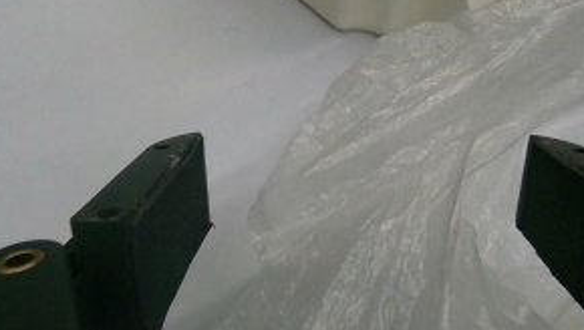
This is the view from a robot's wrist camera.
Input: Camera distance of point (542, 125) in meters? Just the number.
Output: 0.154
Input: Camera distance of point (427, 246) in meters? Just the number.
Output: 0.104
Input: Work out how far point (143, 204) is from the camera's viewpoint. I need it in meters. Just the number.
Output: 0.070
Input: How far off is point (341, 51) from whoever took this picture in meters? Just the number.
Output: 0.183
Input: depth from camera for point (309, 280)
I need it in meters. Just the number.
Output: 0.101
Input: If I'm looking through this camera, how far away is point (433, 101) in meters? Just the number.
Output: 0.157
